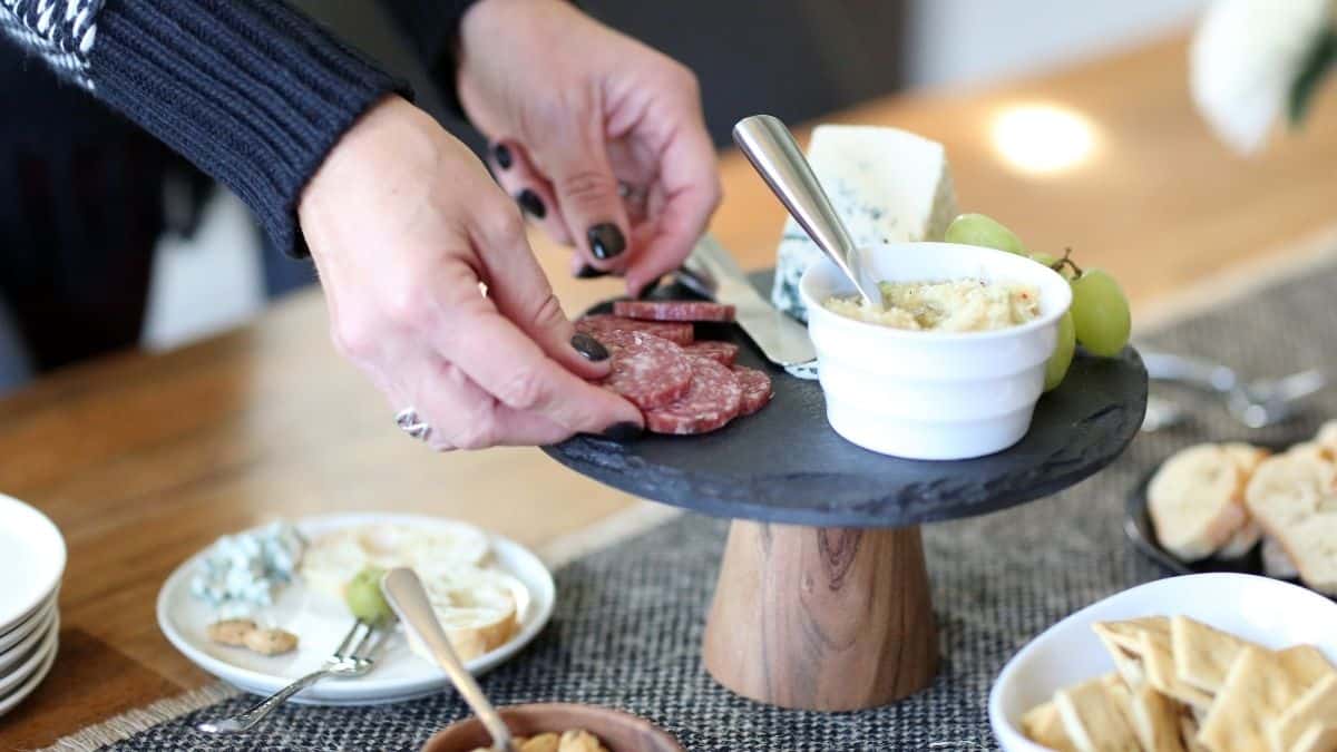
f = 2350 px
the blue cheese wedge @ [869, 195] grip opening	6.1cm
the white ceramic ramekin @ [932, 365] width (real)	8.9cm
estimated depth of the silver spoon @ [803, 197]	92.8cm
larger camera distance the white ceramic ramekin @ [932, 365] or the blue cheese wedge @ [869, 195]	the blue cheese wedge
the white ceramic plate @ [334, 624] length	16.2cm
the silver fork @ [333, 666] observed depth	97.0cm
the white ceramic plate @ [334, 624] z-depth	101.5cm
